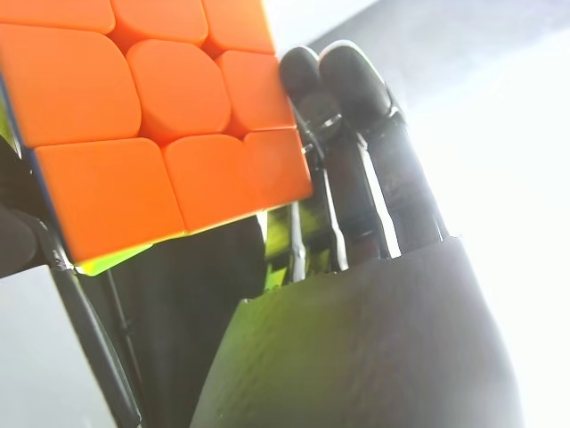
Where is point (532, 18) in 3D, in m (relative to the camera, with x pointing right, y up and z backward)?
(0.214, 0.197, -0.268)

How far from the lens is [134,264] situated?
0.730 meters

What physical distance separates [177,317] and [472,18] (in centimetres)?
79.3

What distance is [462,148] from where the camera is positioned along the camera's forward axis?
33.5cm

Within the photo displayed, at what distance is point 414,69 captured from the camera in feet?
1.119

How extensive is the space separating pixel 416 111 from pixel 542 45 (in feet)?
0.417

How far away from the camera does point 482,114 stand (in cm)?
31.4

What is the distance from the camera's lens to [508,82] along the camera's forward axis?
29.2cm

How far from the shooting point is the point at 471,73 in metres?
0.310

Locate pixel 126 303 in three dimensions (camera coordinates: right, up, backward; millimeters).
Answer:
(-432, -183, -706)

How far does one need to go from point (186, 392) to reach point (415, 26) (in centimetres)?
83.9

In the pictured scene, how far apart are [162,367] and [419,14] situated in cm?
83.3

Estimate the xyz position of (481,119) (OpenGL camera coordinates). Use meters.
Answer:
(0.191, 0.117, -0.316)

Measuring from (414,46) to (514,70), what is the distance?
10.8 cm

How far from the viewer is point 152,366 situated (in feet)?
2.284

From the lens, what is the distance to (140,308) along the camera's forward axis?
2.343ft

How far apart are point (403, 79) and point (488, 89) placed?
0.093 m

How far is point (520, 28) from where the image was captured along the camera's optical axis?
275mm
